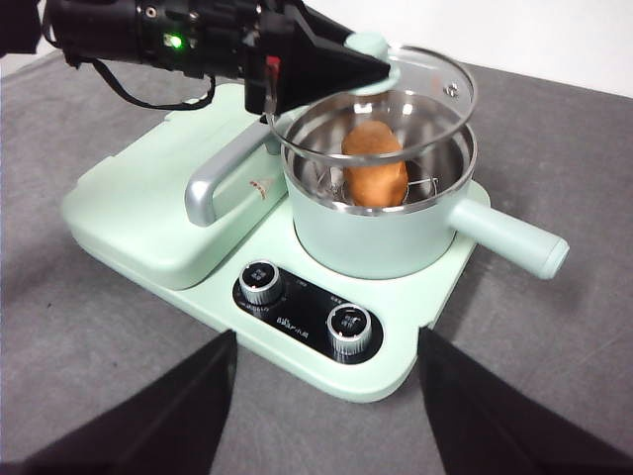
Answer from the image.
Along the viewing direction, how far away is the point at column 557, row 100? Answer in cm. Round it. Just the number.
62
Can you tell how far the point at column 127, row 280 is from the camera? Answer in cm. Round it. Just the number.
47
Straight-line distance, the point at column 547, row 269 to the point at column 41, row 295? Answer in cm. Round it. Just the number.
47
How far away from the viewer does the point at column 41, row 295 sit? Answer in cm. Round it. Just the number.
46
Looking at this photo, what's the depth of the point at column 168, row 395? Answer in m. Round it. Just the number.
0.09
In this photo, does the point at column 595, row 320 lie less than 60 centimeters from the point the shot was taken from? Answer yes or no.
yes
